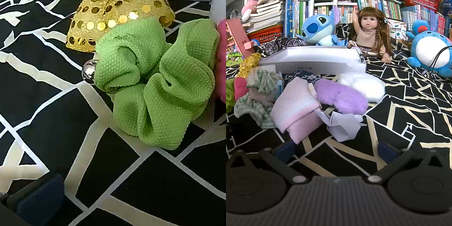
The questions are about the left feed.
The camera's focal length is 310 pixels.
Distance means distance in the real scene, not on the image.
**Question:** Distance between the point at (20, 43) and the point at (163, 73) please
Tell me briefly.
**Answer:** Somewhere around 15.0 centimeters.

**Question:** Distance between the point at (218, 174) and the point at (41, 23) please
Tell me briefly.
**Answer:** Somewhere around 20.5 centimeters.

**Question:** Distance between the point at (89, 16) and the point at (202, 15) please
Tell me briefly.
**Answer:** Somewhere around 10.6 centimeters.

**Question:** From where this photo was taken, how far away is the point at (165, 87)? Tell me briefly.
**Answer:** It's roughly 14.9 centimeters from the lens.

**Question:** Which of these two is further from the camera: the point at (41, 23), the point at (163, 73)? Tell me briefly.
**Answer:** I think the point at (41, 23).

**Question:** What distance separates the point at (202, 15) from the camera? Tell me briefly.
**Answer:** Approximately 26.1 centimeters.

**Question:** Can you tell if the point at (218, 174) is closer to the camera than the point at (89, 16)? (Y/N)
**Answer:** Y

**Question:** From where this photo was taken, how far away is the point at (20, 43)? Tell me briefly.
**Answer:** 25.1 centimeters or so.

